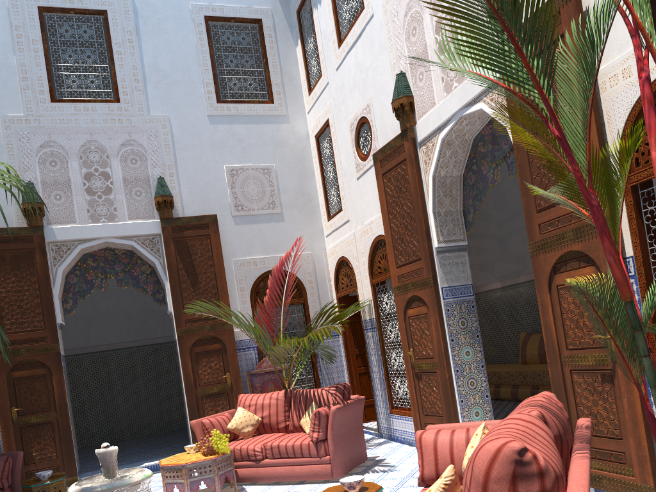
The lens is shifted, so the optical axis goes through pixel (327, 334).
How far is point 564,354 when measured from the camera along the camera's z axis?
3.02 metres

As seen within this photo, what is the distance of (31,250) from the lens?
209 inches

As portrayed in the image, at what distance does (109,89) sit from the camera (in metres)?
8.38

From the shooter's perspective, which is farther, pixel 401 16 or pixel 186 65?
pixel 186 65

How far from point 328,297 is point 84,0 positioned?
391cm

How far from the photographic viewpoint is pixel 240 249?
238 inches

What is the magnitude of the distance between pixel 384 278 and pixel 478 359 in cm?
125

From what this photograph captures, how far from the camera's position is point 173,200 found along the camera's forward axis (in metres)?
5.76

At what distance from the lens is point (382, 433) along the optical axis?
18.3 feet

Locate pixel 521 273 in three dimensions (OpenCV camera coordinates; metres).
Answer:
(2.34, -0.74, 6.79)

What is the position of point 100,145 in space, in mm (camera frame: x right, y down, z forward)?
(-2284, -1900, 5645)

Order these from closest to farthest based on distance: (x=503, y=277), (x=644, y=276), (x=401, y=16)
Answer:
(x=644, y=276) < (x=401, y=16) < (x=503, y=277)

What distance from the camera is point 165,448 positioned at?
657cm

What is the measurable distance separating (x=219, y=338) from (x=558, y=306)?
3.65 metres

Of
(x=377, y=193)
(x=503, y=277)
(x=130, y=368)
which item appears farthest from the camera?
(x=130, y=368)

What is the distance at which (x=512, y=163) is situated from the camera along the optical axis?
3701mm

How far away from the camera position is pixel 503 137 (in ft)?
12.2

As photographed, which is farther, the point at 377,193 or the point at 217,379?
the point at 217,379

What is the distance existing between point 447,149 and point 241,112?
3.02m

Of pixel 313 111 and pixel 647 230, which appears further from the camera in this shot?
pixel 313 111

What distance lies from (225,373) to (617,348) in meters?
4.50

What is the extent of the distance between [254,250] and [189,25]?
2.50 m

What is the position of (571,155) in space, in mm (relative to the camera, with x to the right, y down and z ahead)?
(735, -542, 1697)
